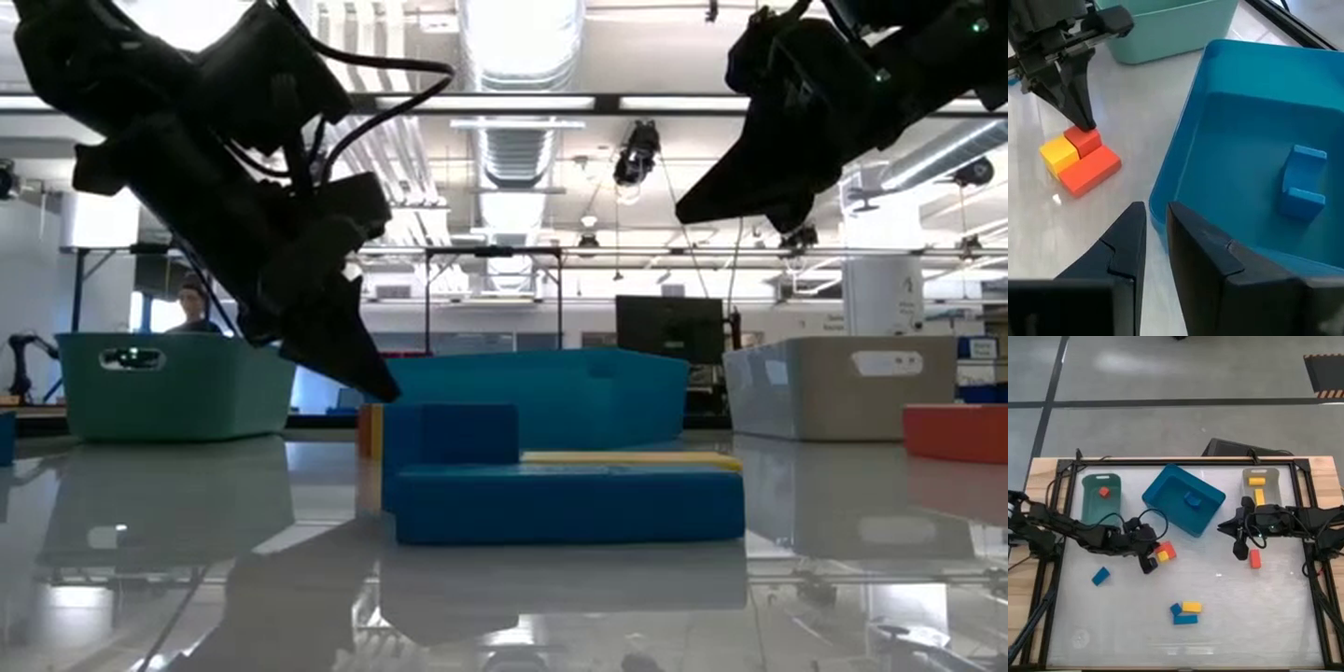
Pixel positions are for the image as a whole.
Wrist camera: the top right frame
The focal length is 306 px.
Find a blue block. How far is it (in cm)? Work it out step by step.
Location: (1303, 174)
Edges: (1300, 220), (1307, 147)
Size in the image = √((1307 - 1300)² + (220 - 147)²) = 73 px
True size ≈ 6.6 cm
Depth = focal length · true size / size in the image = 306 · 6.6 / 73 = 27.7 cm
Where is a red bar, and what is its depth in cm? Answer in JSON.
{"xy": [1091, 172], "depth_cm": 30.1}
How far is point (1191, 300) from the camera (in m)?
0.079
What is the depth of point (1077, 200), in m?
0.299
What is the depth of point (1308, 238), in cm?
25.6
